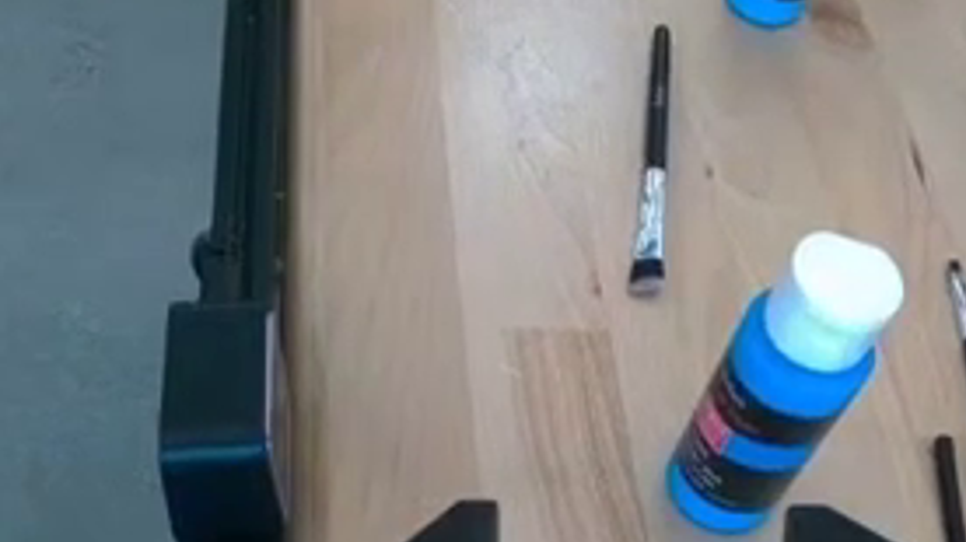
Does the blue bottle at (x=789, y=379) span less than 0.02 m in width?
A) Yes
B) No
B) No
hey, quick one: which side does the blue bottle need to scoot toward to be centred horizontally in the picture?
A) right
B) left
B) left
